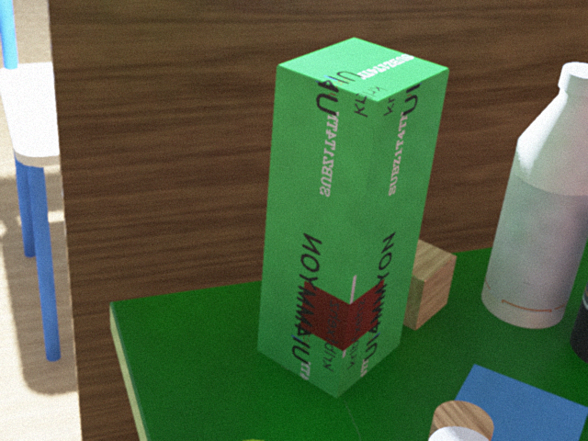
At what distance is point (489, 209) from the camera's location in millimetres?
1059

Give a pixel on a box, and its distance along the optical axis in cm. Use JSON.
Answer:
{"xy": [345, 207], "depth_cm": 49.3}

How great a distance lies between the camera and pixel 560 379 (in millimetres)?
597

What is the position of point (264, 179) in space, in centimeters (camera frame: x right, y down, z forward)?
(-3.3, -4.5, 91.9)

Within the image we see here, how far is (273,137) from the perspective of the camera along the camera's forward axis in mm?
510

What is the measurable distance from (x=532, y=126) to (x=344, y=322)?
0.677 feet

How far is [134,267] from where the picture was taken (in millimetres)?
920

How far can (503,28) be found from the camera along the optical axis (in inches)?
36.38

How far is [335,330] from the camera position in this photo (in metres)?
0.54

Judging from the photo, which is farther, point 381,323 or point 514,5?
point 514,5

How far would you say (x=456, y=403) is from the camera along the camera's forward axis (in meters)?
0.47

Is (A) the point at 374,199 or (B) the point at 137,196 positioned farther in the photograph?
(B) the point at 137,196

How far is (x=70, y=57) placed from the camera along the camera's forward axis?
0.78 metres

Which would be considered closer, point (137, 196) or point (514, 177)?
point (514, 177)

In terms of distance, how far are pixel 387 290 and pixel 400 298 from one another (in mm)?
27

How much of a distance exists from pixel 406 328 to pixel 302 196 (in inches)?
6.96

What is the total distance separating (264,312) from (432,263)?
140mm

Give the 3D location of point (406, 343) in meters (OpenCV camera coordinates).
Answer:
(0.084, 0.092, 0.620)
